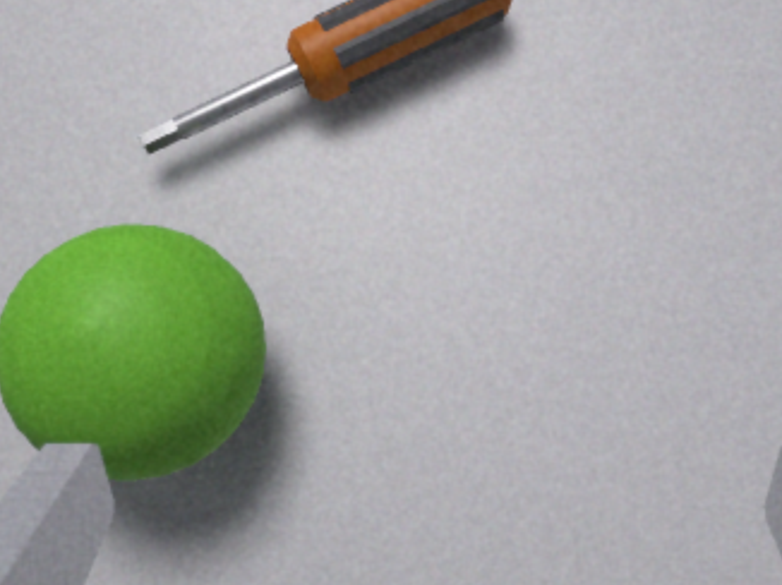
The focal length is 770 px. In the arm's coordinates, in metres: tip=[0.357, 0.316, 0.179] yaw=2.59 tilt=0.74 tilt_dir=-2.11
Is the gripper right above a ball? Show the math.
Ball: at (130, 348)
Where the gripper would land if it went straight down: (439, 466)
Offset right in the picture ~ -0.059 m
Offset up in the picture ~ 0.023 m
Picture right, in the arm's axes = (cos(yaw), sin(yaw)) = (cos(2.59), sin(2.59)) = (-0.852, 0.524)
Picture up, in the arm's axes = (-sin(yaw), cos(yaw)) = (-0.524, -0.852)
Move = offset right * picture right + offset up * picture up = -0.059 * (-0.852, 0.524) + 0.023 * (-0.524, -0.852) = (0.038, -0.051) m
Goal = tip + move = (0.357, 0.316) + (0.038, -0.051) = (0.395, 0.265) m
Distance to move = sqrt(0.038**2 + (-0.051)**2) = 0.064 m
Lined up (within 0.02 m)? 0.064 >= 0.02, so no
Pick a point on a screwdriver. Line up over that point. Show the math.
Screwdriver: at (370, 37)
Where the gripper would land if it went straight down: (439, 466)
Offset right in the picture ~ -0.017 m
Offset up in the picture ~ 0.107 m
Picture right, in the arm's axes = (cos(yaw), sin(yaw)) = (cos(2.59), sin(2.59)) = (-0.852, 0.524)
Picture up, in the arm's axes = (-sin(yaw), cos(yaw)) = (-0.524, -0.852)
Move = offset right * picture right + offset up * picture up = -0.017 * (-0.852, 0.524) + 0.107 * (-0.524, -0.852) = (-0.042, -0.100) m
Goal = tip + move = (0.357, 0.316) + (-0.042, -0.100) = (0.315, 0.216) m
Distance to move = sqrt((-0.042)**2 + (-0.100)**2) = 0.108 m
Lined up to begin with (within 0.02 m)? 0.108 >= 0.02, so no
